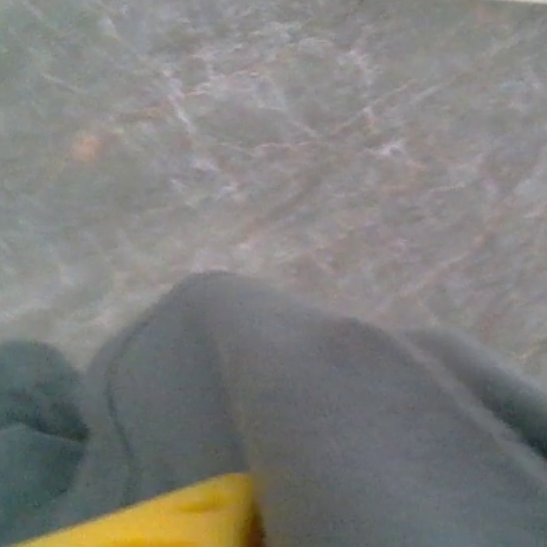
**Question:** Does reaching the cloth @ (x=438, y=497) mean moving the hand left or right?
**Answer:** Easy: right.

